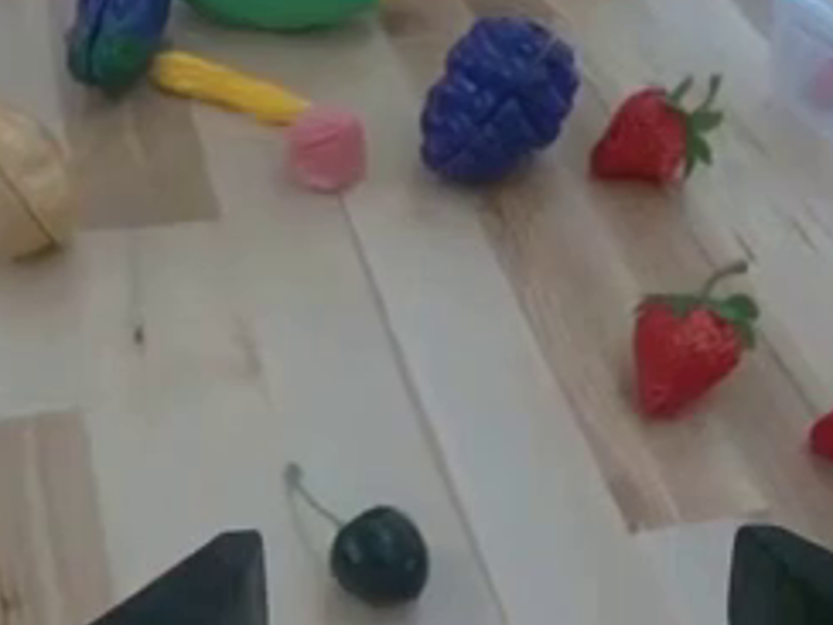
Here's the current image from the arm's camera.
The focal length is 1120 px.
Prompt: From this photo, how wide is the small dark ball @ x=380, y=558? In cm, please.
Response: 2 cm.

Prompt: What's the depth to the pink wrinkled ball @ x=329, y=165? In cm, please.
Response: 39 cm.

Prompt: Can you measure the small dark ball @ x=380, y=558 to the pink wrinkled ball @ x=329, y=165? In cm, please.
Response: 16 cm.

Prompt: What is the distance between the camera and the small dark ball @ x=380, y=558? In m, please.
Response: 0.27 m.

